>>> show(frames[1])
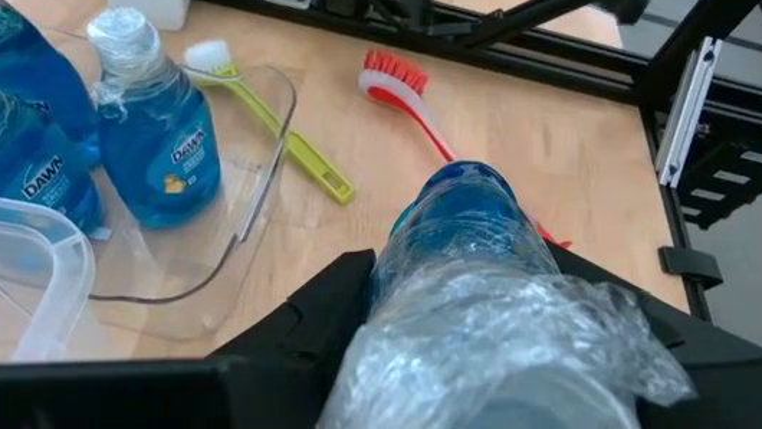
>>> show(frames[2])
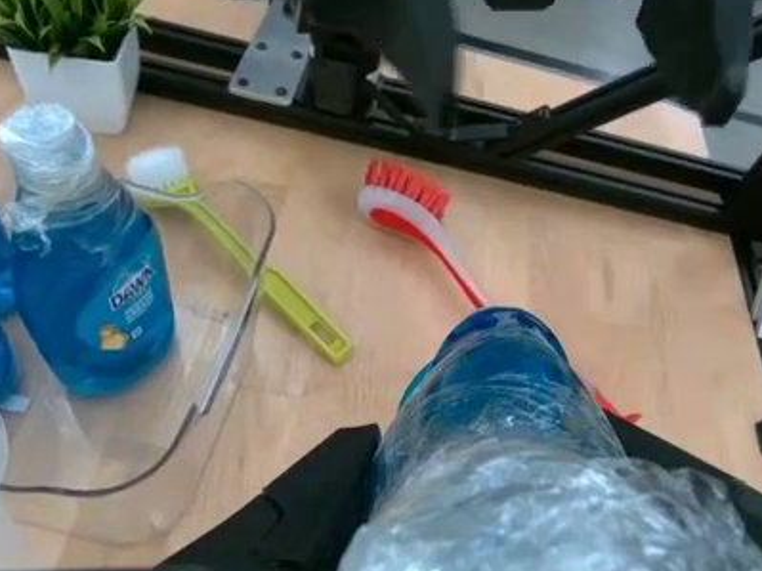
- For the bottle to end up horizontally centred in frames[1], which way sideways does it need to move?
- right
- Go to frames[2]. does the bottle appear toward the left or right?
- left
